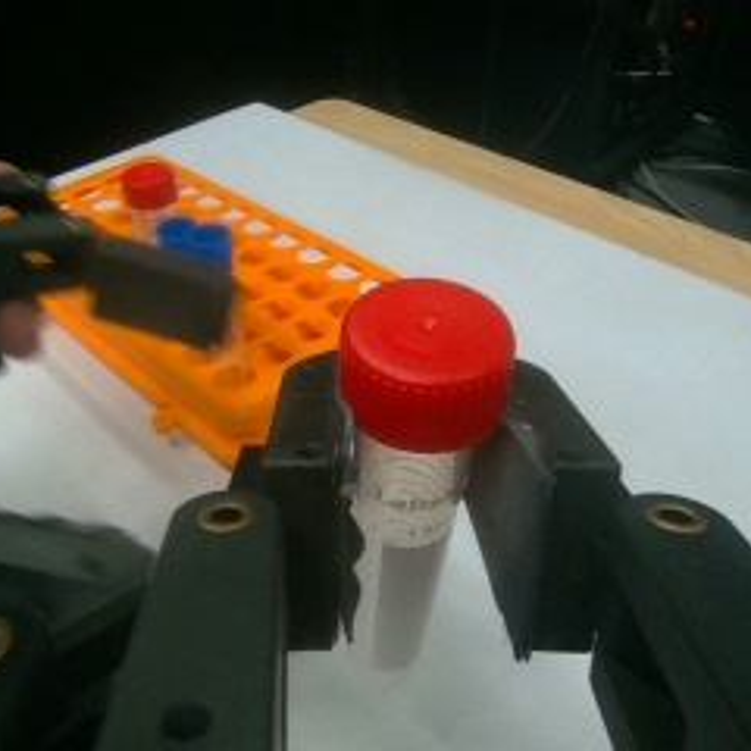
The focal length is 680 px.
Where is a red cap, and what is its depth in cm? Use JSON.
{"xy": [424, 336], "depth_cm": 8.1}
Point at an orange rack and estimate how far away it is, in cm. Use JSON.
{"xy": [305, 276], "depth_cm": 34.4}
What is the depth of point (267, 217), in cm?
38.8
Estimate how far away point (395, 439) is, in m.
0.082
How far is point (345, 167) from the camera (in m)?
0.540
